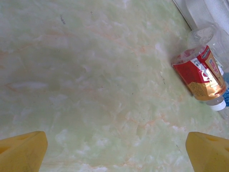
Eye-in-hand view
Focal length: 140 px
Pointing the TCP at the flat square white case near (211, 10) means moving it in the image up.
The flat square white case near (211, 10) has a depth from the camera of 28.4 cm.
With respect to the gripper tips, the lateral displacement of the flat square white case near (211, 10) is 19.2 cm to the right.
